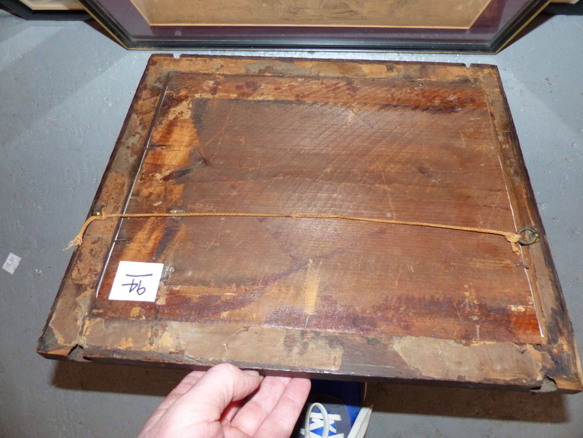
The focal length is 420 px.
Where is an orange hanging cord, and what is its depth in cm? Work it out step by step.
Position in the image: (509, 236)
Opposite edges: (89, 218), (537, 232)
Span in the image = √((537 - 89)² + (232 - 218)²) = 448 px
Physical span ≈ 37.0 cm
Depth = focal length × physical span / span in the image = 420 × 37.0 / 448 = 34.7 cm
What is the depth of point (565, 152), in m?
0.49
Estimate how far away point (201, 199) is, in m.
0.38
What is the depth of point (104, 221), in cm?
37.5
